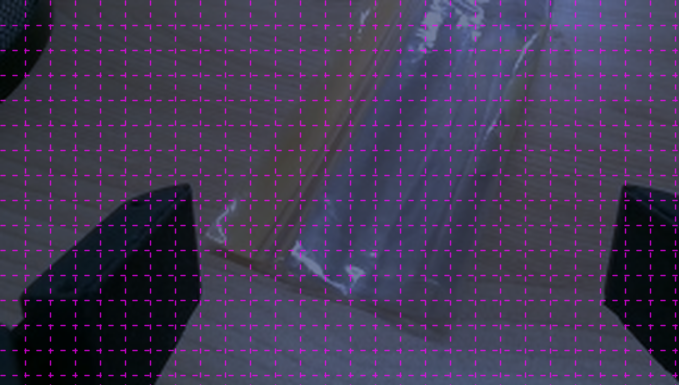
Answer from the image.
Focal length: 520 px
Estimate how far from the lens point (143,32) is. 27cm
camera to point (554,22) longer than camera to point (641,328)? yes
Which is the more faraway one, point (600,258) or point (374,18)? point (374,18)
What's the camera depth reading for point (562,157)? 21cm
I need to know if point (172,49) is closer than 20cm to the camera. no
